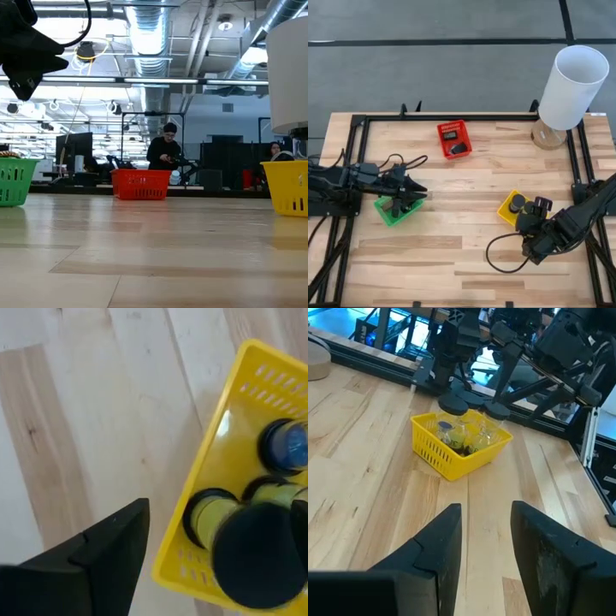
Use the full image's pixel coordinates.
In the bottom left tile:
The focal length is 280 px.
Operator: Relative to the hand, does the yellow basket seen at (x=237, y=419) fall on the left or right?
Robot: right
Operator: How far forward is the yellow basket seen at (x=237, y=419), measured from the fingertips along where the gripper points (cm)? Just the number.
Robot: 12.2
